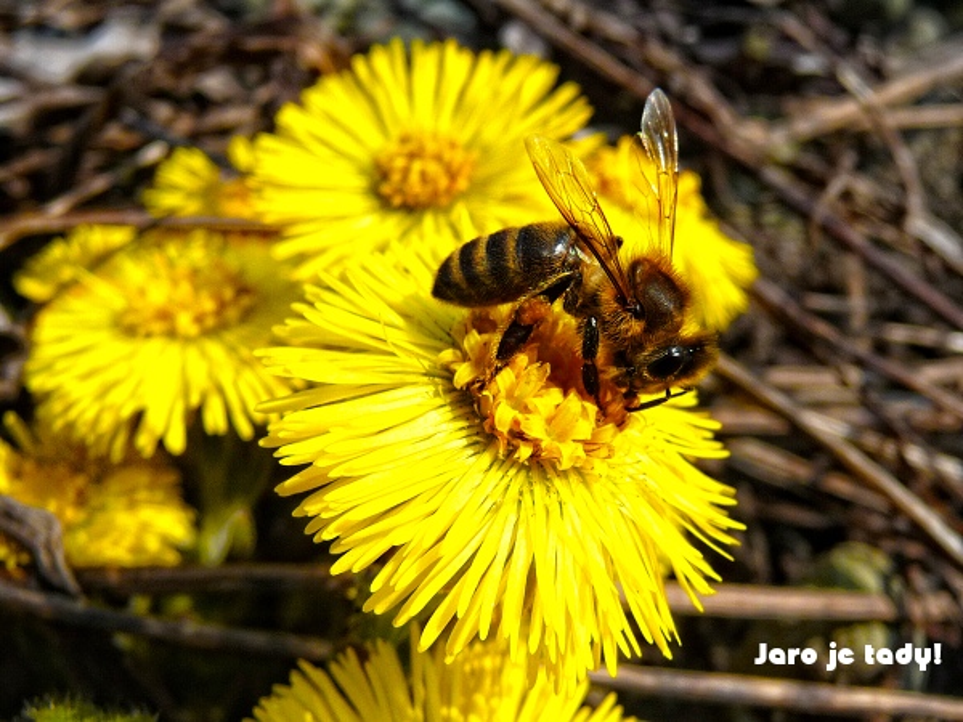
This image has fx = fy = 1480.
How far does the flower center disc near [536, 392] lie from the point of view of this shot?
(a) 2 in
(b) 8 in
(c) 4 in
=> a
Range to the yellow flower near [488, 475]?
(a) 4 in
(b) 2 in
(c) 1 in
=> b
